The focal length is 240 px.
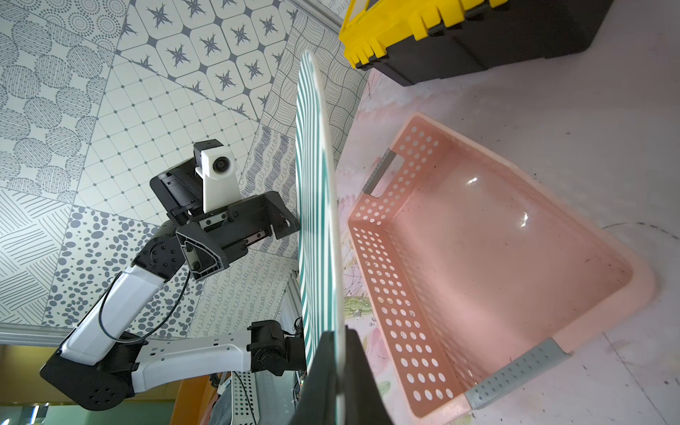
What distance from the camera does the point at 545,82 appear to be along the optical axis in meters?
0.284

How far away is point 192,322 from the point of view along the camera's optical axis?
75.5cm

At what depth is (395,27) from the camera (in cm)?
32.0

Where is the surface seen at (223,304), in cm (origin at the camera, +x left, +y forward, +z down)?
(38.1, 78.1, 28.0)

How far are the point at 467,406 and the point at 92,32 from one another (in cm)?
88.9

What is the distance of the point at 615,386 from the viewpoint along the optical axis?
184 mm

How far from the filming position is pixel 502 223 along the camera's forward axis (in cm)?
28.2

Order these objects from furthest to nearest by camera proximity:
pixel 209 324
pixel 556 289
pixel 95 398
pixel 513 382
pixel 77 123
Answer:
pixel 209 324 > pixel 77 123 > pixel 95 398 > pixel 556 289 > pixel 513 382

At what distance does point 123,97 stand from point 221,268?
585mm

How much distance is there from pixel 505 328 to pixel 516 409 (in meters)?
0.064

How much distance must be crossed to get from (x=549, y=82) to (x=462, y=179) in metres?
0.136

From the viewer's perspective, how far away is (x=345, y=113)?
2.564 ft

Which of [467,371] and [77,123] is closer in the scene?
[467,371]

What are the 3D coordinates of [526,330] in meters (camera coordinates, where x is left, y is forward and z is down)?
(-0.181, 0.237, 0.106)

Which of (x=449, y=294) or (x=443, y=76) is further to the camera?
(x=443, y=76)

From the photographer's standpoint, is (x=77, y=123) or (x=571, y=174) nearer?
(x=571, y=174)

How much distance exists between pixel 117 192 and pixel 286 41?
0.583 m

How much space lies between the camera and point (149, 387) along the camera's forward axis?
433 millimetres

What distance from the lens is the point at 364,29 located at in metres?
0.372

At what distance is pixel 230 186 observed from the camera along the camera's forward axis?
0.315 meters

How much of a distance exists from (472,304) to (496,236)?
80 millimetres

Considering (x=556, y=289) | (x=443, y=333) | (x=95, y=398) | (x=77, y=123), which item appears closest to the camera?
(x=556, y=289)

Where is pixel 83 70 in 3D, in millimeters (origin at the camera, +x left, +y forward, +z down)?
(578, 523, -300)
